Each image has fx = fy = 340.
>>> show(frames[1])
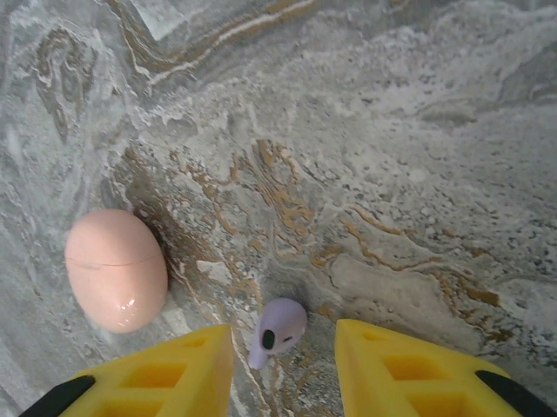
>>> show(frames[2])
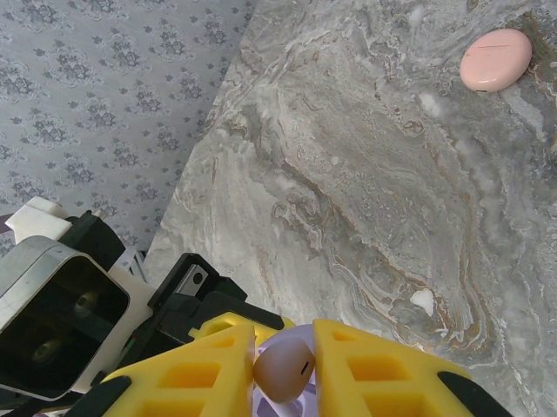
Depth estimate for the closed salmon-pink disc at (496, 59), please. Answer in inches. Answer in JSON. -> {"answer_in": 10.4}
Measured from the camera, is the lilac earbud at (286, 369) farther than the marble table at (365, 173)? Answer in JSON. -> {"answer": false}
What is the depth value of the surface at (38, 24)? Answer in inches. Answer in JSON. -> {"answer_in": 20.2}
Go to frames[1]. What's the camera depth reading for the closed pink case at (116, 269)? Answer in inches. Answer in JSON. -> {"answer_in": 4.7}
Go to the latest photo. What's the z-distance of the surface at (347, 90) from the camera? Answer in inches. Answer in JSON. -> {"answer_in": 15.8}
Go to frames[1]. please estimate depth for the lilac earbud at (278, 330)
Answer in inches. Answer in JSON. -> {"answer_in": 3.6}
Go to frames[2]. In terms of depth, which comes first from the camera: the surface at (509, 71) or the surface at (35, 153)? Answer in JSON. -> {"answer": "surface at (509, 71)"}
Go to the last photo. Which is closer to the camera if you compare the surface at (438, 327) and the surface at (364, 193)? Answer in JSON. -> {"answer": "surface at (438, 327)"}
